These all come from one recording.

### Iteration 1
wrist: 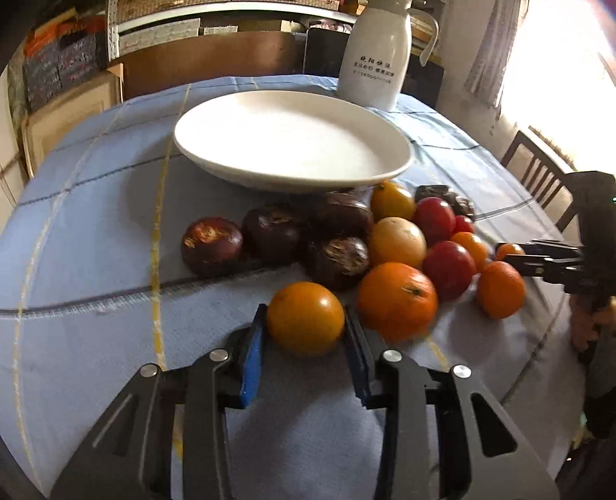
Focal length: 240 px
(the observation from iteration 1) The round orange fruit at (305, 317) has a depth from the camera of 9.6 centimeters.

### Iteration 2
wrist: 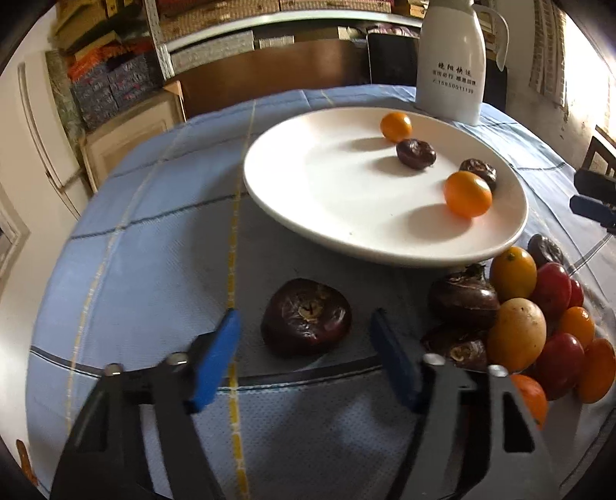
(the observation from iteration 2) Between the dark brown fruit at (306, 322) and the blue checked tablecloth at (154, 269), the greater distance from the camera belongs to the blue checked tablecloth.
